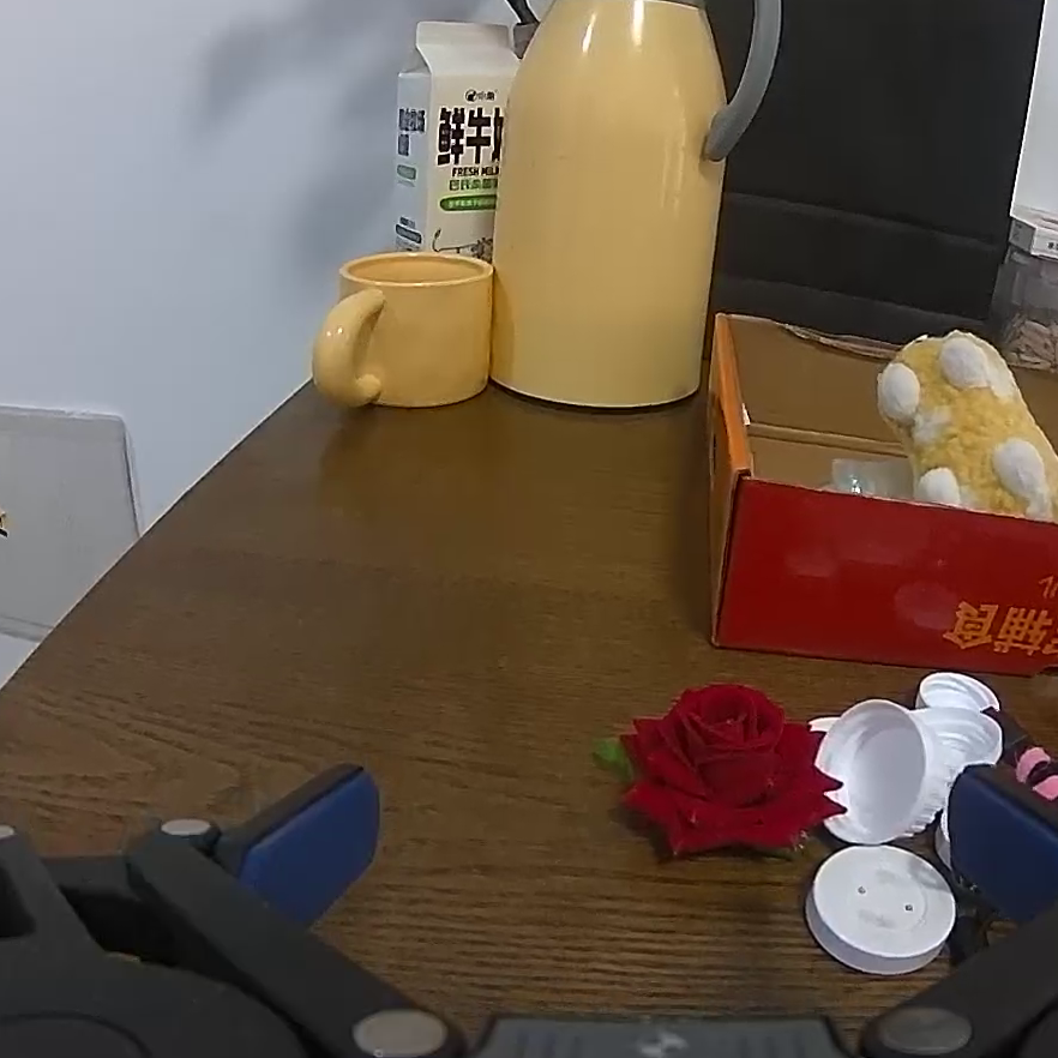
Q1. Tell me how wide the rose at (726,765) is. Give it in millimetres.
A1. Around 51 millimetres across.

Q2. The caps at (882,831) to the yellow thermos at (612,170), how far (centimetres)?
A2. Just about 38.6 centimetres.

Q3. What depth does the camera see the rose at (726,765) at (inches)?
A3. Somewhere near 9.2 inches.

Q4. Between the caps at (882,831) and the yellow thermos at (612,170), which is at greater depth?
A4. It would be the yellow thermos.

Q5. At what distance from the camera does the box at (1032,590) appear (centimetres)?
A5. That's 31.4 centimetres.

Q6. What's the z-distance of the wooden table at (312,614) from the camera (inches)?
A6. Depth: 12.8 inches.

